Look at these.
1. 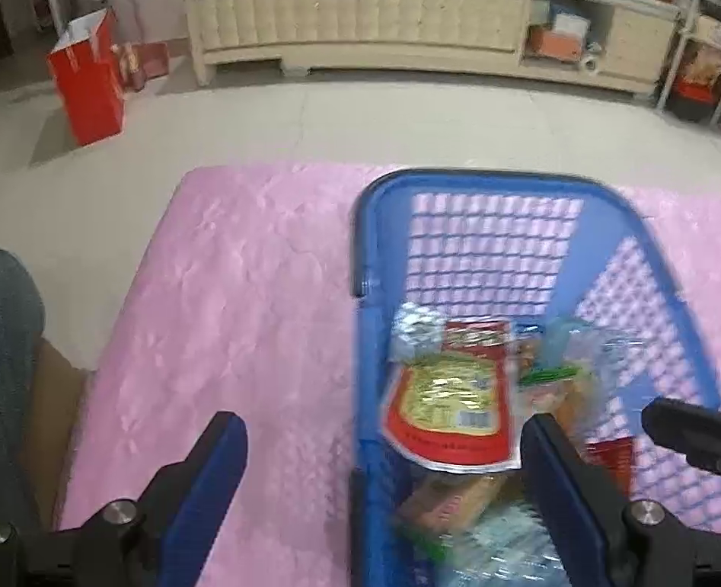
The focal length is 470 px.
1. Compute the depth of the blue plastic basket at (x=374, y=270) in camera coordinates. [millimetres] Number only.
231
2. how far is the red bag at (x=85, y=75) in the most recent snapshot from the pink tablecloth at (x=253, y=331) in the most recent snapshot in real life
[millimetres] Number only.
1296
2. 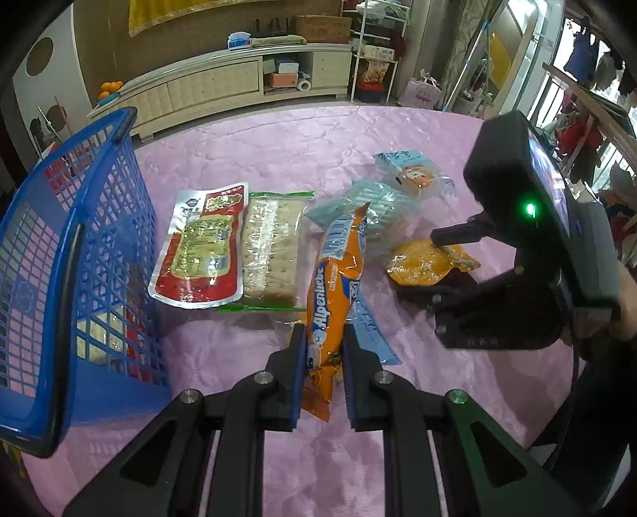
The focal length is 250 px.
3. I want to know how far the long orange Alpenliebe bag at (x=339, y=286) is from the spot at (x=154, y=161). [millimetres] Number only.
356
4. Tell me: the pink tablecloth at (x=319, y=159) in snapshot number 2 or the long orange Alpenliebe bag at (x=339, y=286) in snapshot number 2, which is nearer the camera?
long orange Alpenliebe bag
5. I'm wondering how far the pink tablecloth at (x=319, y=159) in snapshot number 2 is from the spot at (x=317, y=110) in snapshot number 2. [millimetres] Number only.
167
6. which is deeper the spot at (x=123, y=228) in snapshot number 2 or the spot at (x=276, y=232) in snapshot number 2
spot at (x=276, y=232) in snapshot number 2
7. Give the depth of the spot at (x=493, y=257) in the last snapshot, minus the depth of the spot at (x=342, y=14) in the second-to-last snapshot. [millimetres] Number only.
-1081
